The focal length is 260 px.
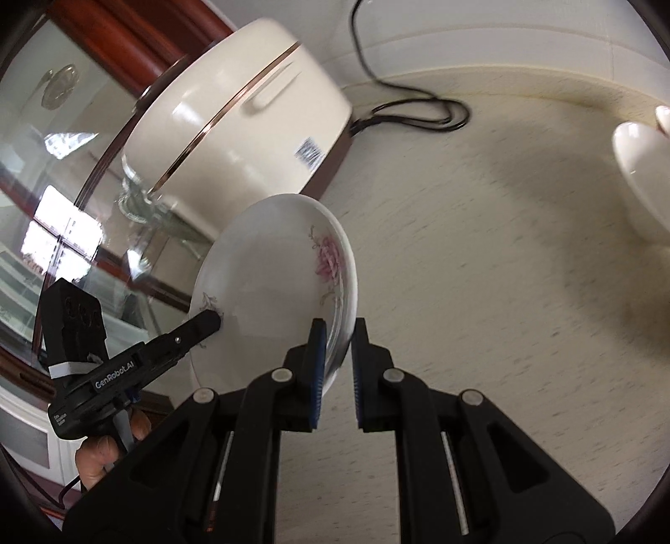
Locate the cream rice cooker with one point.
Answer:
[235, 113]

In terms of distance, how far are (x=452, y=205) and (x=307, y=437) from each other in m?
0.24

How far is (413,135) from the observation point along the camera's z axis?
0.27m

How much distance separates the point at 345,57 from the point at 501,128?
0.863 ft

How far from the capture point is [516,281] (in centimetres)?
14.5

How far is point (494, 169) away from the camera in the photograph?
19.1cm

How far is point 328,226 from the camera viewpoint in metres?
0.13

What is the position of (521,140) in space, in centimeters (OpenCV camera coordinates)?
(19.3, -12.6, 18.2)

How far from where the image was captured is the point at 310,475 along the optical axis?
6.71 inches

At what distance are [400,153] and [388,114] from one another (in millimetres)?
101

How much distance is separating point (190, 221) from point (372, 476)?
28.8 cm

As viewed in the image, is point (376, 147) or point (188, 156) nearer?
point (188, 156)

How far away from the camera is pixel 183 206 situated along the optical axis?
0.22 metres

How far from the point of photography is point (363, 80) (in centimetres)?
33.1

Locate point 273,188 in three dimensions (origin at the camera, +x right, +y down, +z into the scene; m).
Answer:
(-0.058, -0.074, 0.236)

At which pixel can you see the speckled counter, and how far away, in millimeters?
(482, 260), 168 millimeters

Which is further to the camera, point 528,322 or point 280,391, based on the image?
point 528,322

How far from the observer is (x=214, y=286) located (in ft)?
0.55
